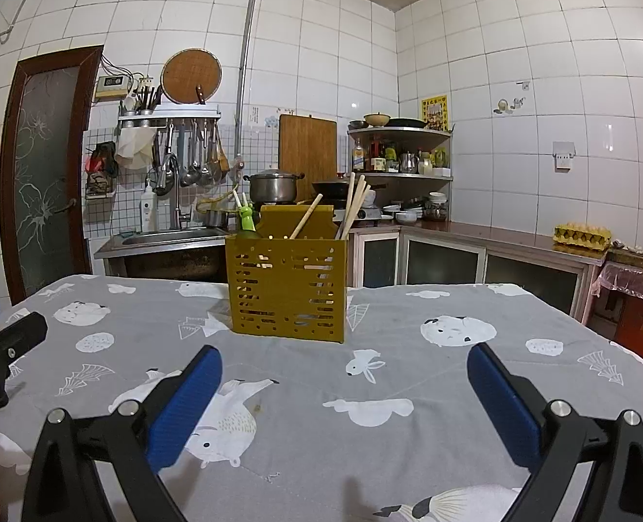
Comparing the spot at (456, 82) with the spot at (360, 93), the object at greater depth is the spot at (360, 93).
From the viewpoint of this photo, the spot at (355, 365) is 0.31m away.
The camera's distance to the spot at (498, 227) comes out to 1.64m.
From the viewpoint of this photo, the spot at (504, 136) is 1.51m away.
